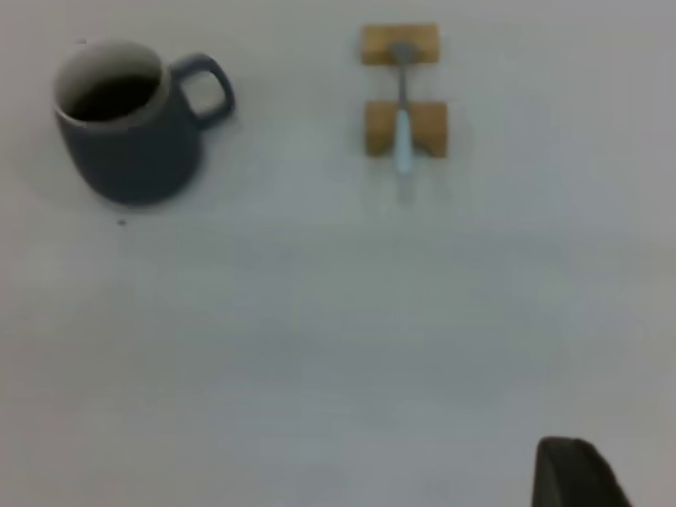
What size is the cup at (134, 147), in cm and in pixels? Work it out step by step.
Physical size ≈ 11.3 cm
Endpoints: (125, 204), (152, 50)
Size in pixels = sqrt((152 - 125)^2 + (204 - 50)^2) = 156 px
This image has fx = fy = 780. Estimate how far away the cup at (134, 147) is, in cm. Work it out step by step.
Depth = focal length * physical size / size in pixels = 780 * 11.3 / 156 = 56.5 cm
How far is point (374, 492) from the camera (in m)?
0.476
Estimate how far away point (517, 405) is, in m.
0.498
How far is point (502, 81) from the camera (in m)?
0.632
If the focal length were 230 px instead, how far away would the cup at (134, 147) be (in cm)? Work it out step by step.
Depth = focal length * physical size / size in pixels = 230 * 11.3 / 156 = 16.7 cm
